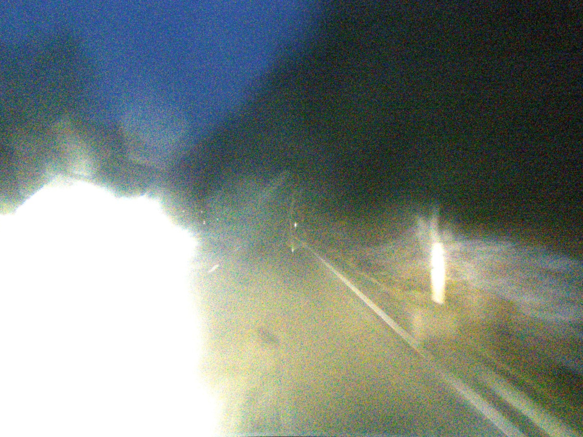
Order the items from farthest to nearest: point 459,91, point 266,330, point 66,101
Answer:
point 66,101 > point 459,91 > point 266,330

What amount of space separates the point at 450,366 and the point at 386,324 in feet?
7.59

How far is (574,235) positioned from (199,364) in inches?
393

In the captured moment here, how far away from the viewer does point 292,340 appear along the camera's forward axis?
292 inches

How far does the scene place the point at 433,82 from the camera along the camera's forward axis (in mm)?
21494

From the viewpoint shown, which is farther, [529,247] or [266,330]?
[529,247]

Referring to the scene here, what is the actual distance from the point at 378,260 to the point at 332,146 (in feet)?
83.6

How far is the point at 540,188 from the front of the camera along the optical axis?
14507mm

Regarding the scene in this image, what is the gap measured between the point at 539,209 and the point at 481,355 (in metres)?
11.0

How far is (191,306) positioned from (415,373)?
516 cm

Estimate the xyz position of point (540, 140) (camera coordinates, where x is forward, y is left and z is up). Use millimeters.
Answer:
(17097, -7212, 2142)

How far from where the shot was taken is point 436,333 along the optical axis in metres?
7.48

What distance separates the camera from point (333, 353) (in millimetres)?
6824

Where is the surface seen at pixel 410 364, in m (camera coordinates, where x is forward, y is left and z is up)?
(6.36, -1.28, -1.50)

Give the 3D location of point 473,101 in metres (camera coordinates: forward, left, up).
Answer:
(19.62, -6.06, 3.72)

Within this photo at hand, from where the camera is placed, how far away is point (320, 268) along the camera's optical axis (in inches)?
692

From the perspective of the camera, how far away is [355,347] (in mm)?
7114

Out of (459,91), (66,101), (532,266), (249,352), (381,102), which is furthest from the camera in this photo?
(66,101)

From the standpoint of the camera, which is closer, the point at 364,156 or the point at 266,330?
the point at 266,330

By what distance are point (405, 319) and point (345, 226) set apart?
149 ft

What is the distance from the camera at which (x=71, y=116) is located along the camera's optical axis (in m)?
51.6

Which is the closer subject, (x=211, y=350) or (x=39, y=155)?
(x=211, y=350)

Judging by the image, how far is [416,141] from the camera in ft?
99.4
